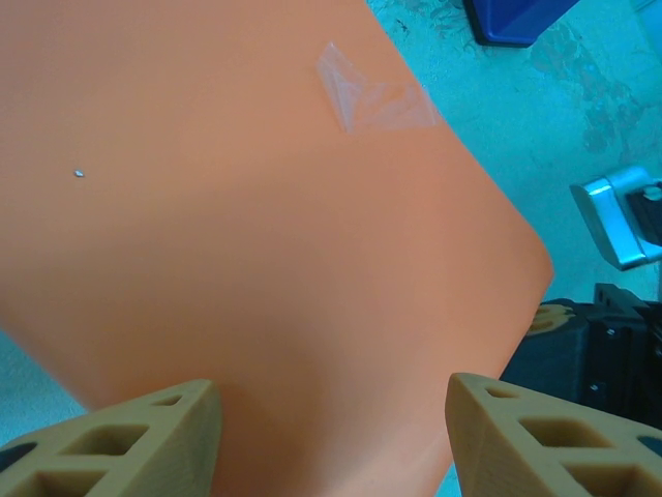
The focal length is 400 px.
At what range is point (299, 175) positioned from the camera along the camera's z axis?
4.70 inches

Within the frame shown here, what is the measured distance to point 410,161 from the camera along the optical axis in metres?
0.138

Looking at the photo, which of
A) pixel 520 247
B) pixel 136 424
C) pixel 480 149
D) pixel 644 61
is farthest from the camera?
pixel 644 61

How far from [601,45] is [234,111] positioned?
0.430 m

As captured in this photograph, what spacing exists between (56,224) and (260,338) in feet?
0.182

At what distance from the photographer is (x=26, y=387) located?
138 mm

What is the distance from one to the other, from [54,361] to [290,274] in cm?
5.9

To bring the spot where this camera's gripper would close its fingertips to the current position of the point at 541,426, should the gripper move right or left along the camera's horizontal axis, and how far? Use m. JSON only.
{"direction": "right", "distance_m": 0.038}

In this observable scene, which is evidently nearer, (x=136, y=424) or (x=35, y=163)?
(x=136, y=424)

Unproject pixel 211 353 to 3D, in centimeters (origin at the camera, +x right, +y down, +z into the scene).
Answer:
(-2.9, 2.7, 10.0)

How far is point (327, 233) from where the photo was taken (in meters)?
0.121

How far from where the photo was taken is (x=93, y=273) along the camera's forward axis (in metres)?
0.093

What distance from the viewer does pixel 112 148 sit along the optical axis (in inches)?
3.91

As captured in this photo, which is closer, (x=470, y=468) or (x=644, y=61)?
(x=470, y=468)

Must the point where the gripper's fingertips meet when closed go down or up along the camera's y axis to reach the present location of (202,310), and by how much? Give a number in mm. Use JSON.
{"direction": "up", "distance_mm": 18}

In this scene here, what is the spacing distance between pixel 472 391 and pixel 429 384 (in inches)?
2.03

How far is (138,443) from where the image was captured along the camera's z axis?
2.54 inches

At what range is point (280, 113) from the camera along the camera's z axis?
12.0cm

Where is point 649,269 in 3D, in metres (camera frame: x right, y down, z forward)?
(0.281, 0.021, 0.348)

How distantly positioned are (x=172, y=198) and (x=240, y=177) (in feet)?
0.063

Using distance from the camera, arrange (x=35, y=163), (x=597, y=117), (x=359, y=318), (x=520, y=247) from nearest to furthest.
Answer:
(x=35, y=163) → (x=359, y=318) → (x=520, y=247) → (x=597, y=117)

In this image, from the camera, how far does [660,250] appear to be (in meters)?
0.157

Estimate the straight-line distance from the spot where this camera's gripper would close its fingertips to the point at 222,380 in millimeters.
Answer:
27

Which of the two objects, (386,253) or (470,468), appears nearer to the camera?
(470,468)

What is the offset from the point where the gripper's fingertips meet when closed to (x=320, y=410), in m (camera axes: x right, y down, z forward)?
(-0.003, 0.011, 0.017)

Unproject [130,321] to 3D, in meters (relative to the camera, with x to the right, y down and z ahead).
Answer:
(-0.046, 0.018, 0.094)

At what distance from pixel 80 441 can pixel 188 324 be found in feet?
0.118
